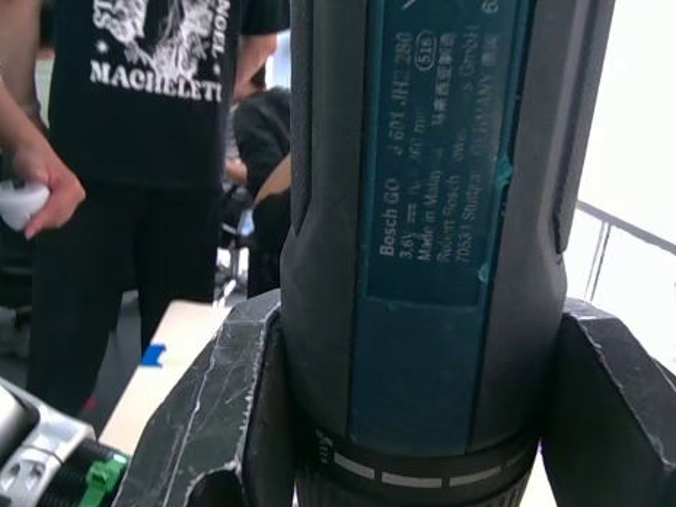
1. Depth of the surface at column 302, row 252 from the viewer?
0.07 metres or so.
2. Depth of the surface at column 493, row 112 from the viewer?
0.06 metres or so.
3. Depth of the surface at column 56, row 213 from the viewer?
0.74 metres or so.
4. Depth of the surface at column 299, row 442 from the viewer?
0.08 metres or so.
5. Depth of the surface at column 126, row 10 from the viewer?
0.92 metres or so.
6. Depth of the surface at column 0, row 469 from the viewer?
0.27 metres or so.
